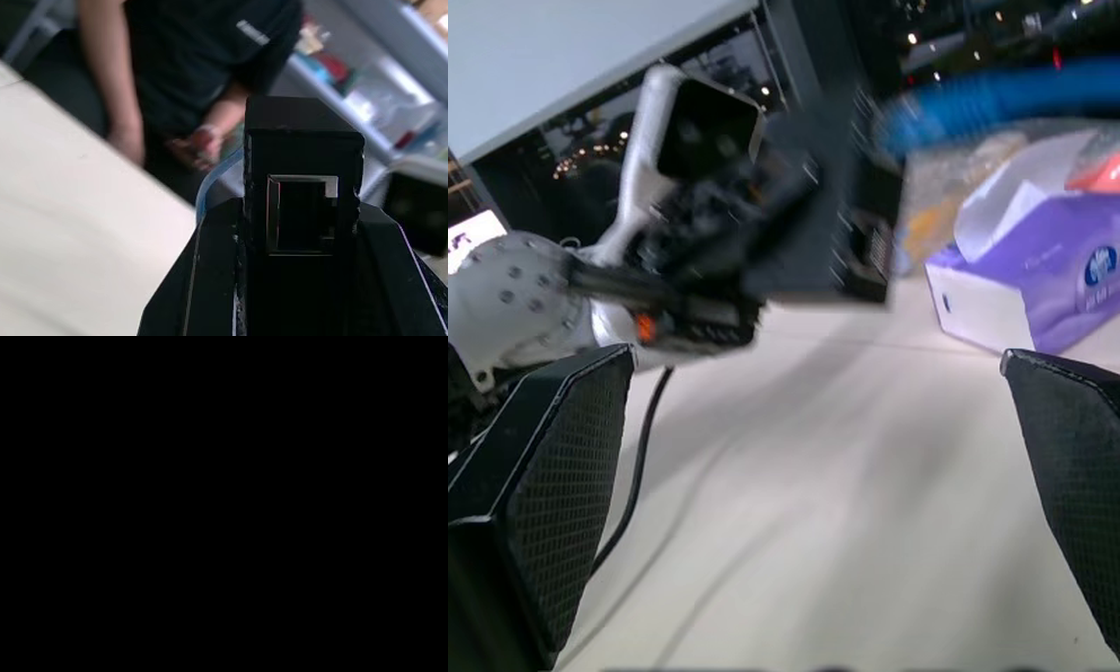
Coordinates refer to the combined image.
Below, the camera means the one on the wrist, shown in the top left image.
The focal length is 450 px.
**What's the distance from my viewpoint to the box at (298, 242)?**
Roughly 8 cm.

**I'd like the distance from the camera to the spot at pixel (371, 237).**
Roughly 8 cm.

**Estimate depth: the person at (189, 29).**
Roughly 97 cm.

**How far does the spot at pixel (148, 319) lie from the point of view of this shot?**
Roughly 6 cm.

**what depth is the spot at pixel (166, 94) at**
Roughly 103 cm.

